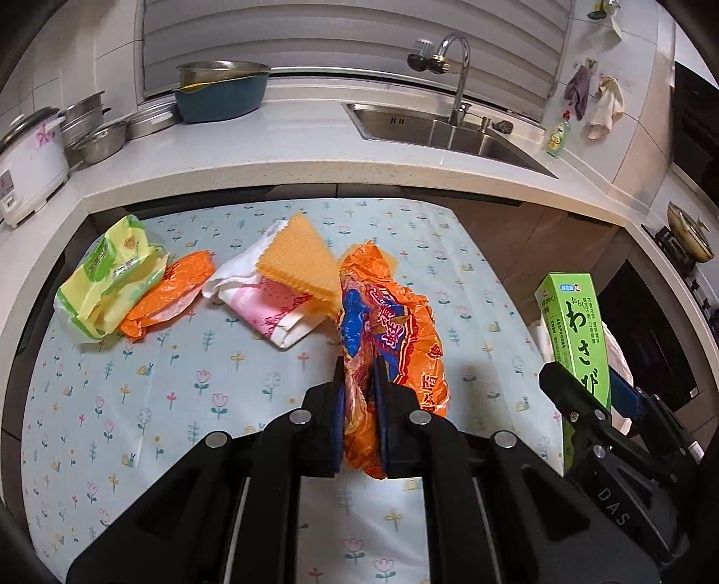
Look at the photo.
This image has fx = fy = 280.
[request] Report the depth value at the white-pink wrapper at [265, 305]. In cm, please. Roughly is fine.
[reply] 24 cm
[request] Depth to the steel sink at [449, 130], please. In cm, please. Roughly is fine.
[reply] 80 cm
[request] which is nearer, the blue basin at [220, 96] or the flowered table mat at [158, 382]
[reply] The flowered table mat
